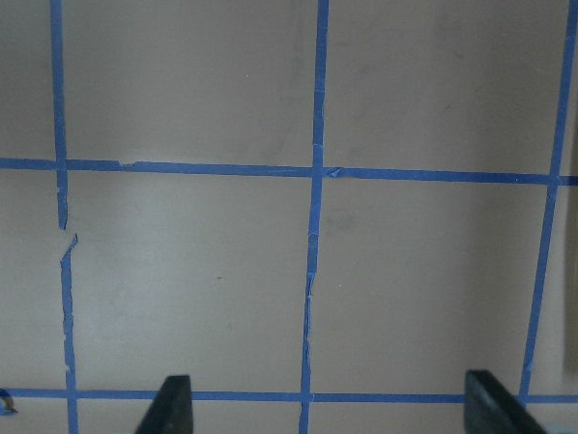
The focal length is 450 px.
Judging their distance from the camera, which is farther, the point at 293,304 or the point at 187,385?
the point at 293,304

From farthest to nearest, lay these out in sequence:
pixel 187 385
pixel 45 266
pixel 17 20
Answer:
1. pixel 45 266
2. pixel 17 20
3. pixel 187 385

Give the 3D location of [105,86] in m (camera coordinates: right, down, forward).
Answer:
(-0.170, -0.121, 0.418)

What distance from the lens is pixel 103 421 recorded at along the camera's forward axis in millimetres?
477

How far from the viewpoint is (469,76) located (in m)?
0.422

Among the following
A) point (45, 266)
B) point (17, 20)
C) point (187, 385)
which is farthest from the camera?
point (45, 266)

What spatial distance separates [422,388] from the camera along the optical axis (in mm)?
478

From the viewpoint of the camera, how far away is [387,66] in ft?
1.376

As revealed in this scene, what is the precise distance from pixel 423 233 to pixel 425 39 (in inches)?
7.33

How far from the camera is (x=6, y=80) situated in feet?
1.363

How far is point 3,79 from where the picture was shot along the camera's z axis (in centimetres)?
41.5

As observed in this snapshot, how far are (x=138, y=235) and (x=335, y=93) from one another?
236 millimetres

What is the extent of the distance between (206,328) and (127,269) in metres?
0.099

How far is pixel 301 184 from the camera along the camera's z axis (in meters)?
0.437

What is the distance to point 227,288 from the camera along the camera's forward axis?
1.490 feet

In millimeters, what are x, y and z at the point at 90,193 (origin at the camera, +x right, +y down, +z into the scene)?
(-192, -22, 435)

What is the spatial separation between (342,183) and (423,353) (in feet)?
0.663

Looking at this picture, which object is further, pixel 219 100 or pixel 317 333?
pixel 317 333

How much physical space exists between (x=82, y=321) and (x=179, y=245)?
128 millimetres

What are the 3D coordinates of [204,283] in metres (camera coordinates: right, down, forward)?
(-0.085, 0.067, 0.453)

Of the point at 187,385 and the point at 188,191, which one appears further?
the point at 188,191

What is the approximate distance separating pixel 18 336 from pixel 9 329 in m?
0.012

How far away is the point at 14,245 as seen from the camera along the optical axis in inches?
17.40
